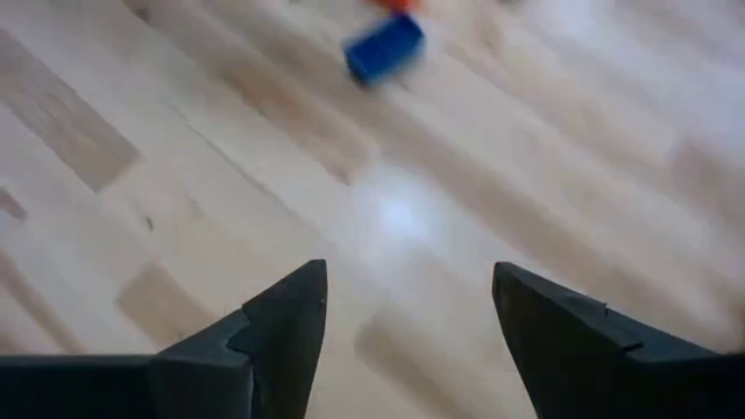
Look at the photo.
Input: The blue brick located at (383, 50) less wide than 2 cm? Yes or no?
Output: no
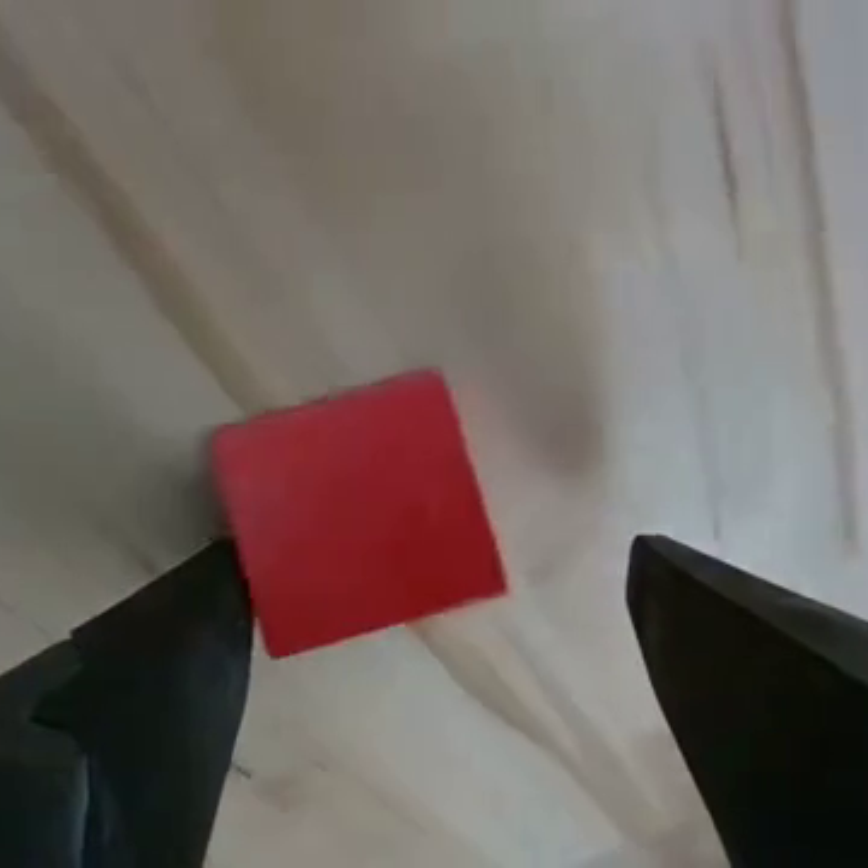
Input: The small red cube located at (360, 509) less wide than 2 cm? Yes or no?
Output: no
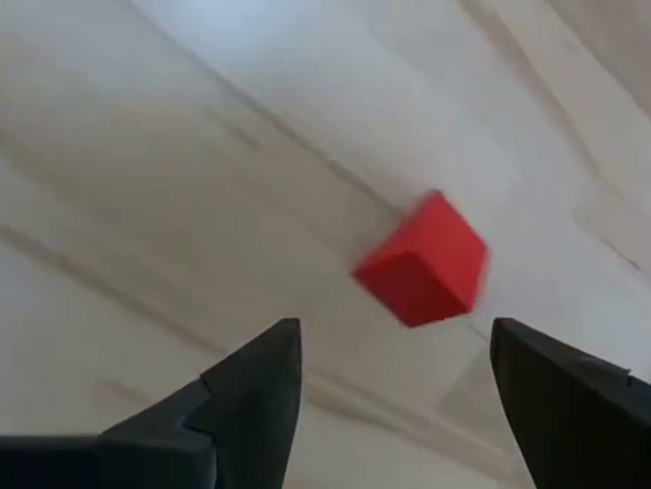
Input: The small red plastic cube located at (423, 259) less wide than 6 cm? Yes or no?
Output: yes
